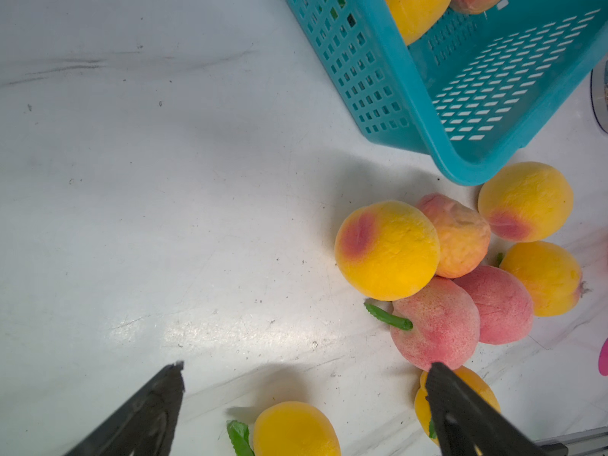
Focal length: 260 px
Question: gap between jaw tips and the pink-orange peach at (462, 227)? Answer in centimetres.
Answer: It measures 19.0 centimetres.

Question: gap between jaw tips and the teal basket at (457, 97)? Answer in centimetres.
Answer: It measures 24.7 centimetres.

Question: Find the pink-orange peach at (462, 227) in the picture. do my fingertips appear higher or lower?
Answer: The fingertips are lower in the picture.

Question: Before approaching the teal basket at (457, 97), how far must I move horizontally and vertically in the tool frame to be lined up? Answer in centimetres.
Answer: Move the gripper 13.9 centimetres right and 8.3 centimetres up.

